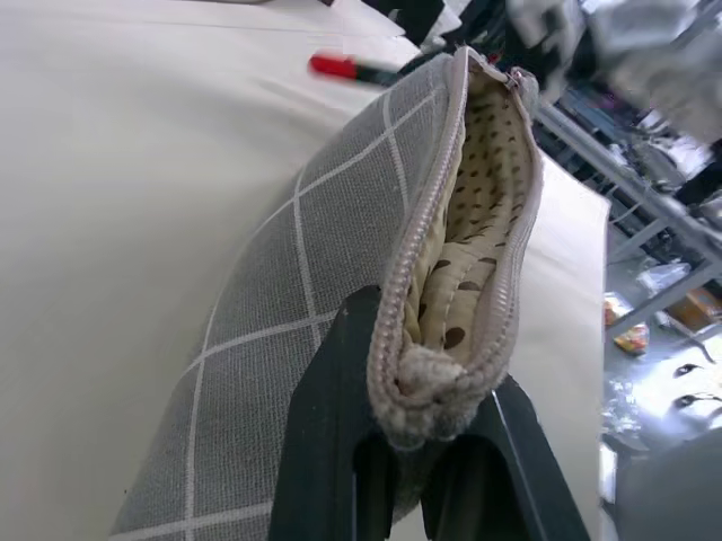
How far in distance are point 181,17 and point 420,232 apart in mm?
309

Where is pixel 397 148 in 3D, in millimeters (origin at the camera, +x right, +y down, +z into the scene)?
(10, -33, 119)

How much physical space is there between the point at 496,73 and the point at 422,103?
0.083 ft

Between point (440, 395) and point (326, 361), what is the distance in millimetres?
18

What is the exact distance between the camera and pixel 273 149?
0.254 m

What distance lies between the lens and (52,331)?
132 millimetres

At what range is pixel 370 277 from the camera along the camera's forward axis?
10.5cm

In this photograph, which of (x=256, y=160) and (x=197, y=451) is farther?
(x=256, y=160)

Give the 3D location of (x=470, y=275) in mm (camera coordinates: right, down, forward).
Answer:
(21, 1, 84)

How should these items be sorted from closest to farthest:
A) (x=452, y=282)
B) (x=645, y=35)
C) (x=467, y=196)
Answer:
(x=452, y=282) < (x=467, y=196) < (x=645, y=35)

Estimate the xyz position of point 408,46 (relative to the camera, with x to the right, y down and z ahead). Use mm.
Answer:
(63, -285, 557)

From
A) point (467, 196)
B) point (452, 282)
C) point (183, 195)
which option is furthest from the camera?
point (183, 195)

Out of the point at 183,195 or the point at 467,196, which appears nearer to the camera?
the point at 467,196

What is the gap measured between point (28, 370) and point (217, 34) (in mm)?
271

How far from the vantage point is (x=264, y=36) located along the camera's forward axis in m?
0.345

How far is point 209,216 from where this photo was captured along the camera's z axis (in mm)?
194

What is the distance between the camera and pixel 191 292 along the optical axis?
0.165 metres

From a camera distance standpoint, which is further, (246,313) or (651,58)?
(651,58)

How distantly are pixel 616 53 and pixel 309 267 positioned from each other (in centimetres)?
31.0

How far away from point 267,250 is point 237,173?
114mm

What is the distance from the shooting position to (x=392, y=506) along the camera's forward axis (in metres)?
0.062

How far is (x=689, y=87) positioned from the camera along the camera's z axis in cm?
30.7

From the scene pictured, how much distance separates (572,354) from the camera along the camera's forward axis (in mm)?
291
